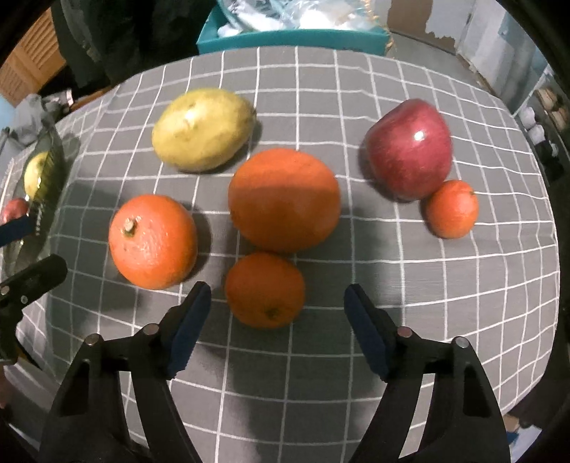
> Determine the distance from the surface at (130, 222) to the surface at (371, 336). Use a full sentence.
The surface at (130, 222) and the surface at (371, 336) are 5.2 in apart.
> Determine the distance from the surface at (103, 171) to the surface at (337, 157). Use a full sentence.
The surface at (103, 171) and the surface at (337, 157) are 9.0 in apart.
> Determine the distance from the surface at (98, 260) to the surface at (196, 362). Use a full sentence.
The surface at (98, 260) and the surface at (196, 362) are 4.9 in apart.
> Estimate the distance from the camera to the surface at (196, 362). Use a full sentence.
The distance between the lens and the surface at (196, 362) is 4.9 in.
